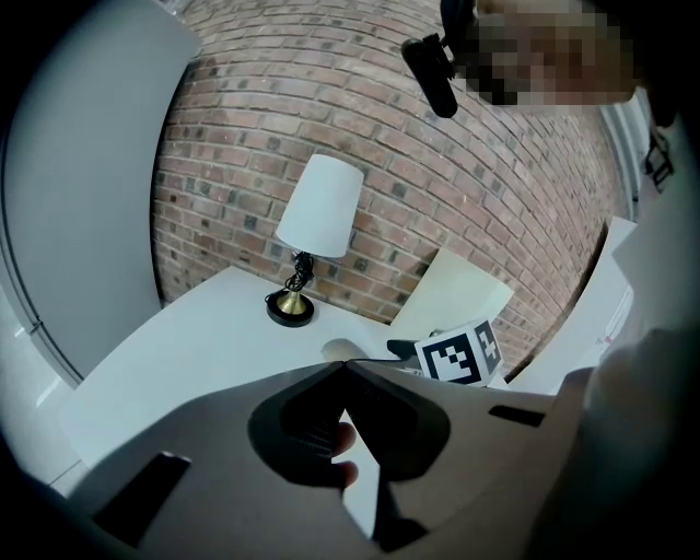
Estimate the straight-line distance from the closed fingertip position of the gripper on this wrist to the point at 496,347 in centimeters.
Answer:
16.8

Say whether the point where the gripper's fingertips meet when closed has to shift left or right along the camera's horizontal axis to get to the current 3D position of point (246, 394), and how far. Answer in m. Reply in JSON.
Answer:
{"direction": "left", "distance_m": 0.054}

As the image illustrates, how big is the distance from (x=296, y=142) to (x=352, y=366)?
0.511m

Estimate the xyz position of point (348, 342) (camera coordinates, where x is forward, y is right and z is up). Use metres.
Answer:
(0.384, -0.001, -0.152)

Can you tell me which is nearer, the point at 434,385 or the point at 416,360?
the point at 434,385

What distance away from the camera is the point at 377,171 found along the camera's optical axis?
0.385 meters

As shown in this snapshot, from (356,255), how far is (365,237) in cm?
6.0

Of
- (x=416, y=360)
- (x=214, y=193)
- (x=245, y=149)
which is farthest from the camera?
(x=214, y=193)

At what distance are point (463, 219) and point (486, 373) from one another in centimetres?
46.9

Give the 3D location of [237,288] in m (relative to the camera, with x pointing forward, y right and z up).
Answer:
(0.433, -0.327, -0.023)

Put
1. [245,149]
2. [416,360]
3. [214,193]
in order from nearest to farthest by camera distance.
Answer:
[416,360]
[245,149]
[214,193]

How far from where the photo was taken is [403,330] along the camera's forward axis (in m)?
0.501

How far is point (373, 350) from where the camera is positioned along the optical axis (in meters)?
0.450

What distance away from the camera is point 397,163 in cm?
37.3

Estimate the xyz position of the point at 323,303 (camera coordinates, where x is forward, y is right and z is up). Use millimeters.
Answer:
(546, -86, -78)

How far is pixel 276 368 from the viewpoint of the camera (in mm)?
292

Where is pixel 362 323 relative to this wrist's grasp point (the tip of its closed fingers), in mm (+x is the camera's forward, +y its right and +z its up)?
(429, 38, -90)

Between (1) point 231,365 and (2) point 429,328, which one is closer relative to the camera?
(1) point 231,365

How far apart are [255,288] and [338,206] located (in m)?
0.359

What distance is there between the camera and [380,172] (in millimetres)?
385

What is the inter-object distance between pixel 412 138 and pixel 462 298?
16.73 inches

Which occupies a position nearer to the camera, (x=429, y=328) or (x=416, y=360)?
(x=416, y=360)

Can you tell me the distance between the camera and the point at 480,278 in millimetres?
295

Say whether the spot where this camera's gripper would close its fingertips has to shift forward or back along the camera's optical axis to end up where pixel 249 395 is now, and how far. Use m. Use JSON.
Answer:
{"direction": "back", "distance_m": 0.051}

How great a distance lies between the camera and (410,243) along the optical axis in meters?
0.467

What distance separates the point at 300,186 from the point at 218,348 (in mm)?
355

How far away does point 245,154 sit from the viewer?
14.12 inches
